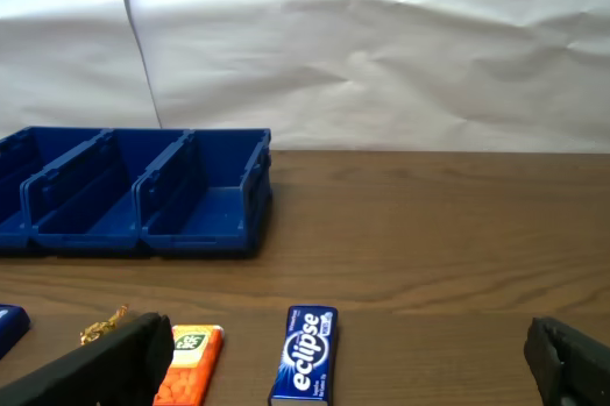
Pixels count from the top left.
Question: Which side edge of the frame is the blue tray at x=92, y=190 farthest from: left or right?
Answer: Right

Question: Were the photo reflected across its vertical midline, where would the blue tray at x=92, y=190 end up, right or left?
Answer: Right

